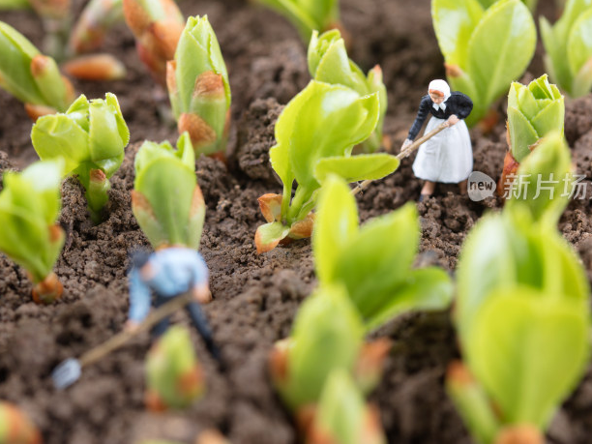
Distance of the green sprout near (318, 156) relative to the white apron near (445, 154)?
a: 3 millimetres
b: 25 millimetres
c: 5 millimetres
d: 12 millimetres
b
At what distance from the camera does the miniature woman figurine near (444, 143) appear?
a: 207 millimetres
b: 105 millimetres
a
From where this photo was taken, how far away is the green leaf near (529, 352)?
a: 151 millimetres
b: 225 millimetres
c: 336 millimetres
a
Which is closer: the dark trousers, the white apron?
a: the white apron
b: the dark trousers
b
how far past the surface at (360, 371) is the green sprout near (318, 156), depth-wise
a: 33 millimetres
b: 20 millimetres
a
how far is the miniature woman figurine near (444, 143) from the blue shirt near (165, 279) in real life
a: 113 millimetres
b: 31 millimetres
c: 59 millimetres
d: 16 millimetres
c
